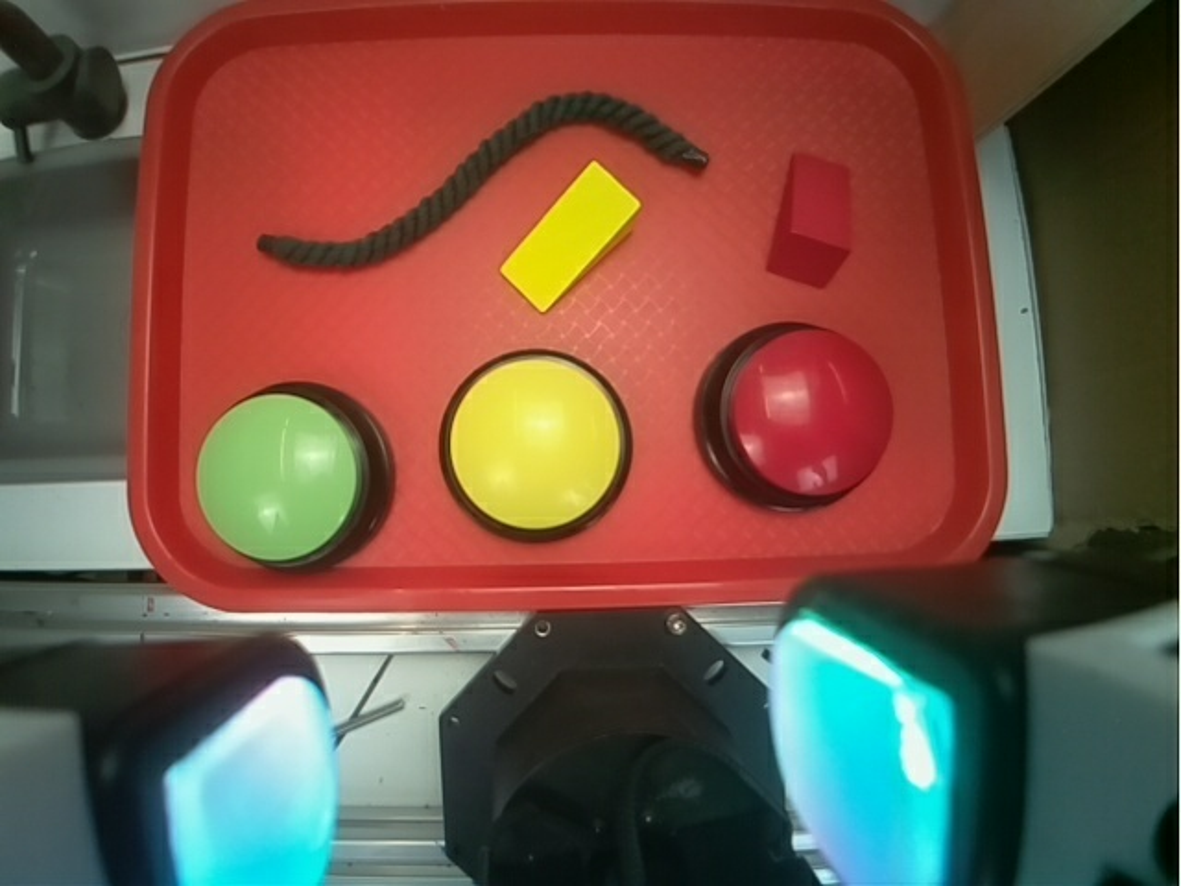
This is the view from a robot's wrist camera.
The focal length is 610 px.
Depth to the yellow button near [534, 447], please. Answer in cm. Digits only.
25.2
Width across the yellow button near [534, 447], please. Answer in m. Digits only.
0.077
